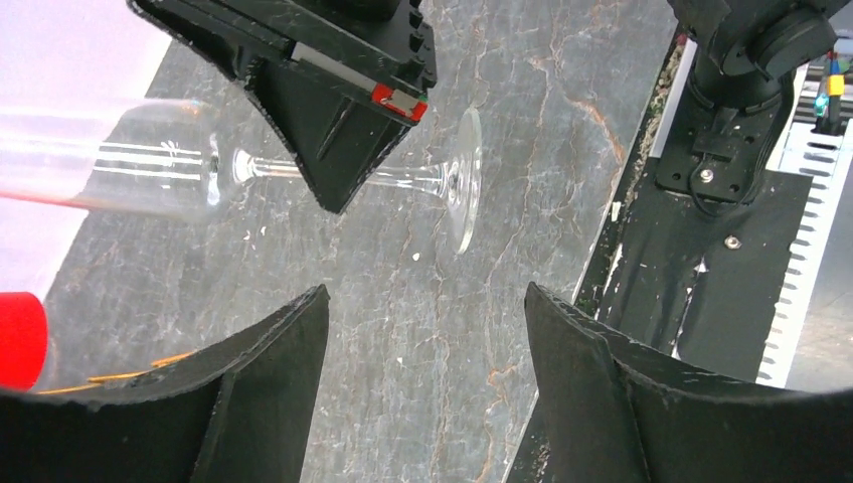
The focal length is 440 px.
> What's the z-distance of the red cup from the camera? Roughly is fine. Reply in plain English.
Estimated at 13 inches.
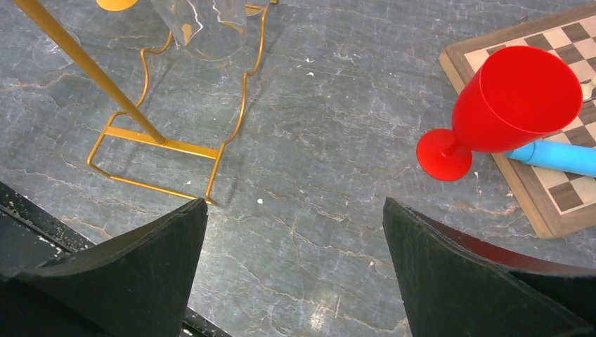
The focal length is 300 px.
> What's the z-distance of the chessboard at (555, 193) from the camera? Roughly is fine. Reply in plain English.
Estimated at 14 inches.
